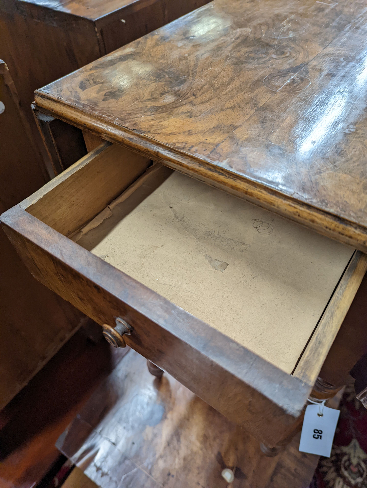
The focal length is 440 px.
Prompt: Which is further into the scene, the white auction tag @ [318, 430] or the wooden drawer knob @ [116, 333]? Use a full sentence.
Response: In this photo, of the white auction tag @ [318, 430] and the wooden drawer knob @ [116, 333], the more distant one is the white auction tag.

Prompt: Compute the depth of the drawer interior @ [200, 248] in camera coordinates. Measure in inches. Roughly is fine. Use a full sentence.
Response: The distance between the lens and the drawer interior @ [200, 248] is 20 inches.

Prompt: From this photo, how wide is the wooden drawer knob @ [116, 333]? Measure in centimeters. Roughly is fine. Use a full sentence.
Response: A grasp on the wooden drawer knob @ [116, 333] requires a jaw opening of about 3 centimeters.

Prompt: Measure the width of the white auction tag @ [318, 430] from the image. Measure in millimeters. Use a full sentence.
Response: The white auction tag @ [318, 430] is approximately 52 millimeters in width.

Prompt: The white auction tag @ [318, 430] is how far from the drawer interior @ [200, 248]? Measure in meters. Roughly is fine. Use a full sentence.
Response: The distance from the drawer interior @ [200, 248] to the white auction tag @ [318, 430] is 0.39 meters.

